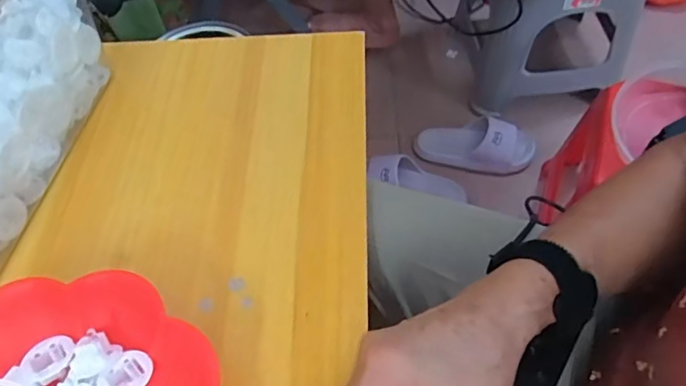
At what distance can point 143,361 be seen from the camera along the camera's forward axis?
0.322 meters

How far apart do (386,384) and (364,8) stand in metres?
0.918

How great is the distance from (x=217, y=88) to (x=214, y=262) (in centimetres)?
17.6

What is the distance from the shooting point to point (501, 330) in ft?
0.854

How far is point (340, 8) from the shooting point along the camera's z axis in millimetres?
1109

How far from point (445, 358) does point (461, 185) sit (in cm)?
77.6

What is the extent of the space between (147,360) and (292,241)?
0.125m

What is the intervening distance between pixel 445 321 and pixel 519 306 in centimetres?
4.1

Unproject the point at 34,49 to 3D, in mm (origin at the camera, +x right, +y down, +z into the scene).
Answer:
(-253, -118, 420)

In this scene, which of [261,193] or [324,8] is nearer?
[261,193]

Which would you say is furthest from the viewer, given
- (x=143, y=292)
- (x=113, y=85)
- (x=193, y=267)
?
(x=113, y=85)

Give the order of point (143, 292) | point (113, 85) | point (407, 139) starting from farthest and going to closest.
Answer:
point (407, 139)
point (113, 85)
point (143, 292)

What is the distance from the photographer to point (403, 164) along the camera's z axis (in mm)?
972

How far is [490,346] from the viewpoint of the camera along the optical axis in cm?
25.3

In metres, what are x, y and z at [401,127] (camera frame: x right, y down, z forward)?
(0.121, -0.137, 1.076)

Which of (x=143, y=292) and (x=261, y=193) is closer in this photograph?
(x=143, y=292)

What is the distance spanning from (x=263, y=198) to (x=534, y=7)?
728 mm

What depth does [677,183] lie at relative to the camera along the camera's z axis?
1.085 feet

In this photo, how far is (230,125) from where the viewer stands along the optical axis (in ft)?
1.470

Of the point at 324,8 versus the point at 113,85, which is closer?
the point at 113,85

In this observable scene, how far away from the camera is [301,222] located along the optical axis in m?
0.391

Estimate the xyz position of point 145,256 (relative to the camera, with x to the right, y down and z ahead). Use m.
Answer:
(-0.148, 0.048, 0.384)

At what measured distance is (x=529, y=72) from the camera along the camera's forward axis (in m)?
0.996
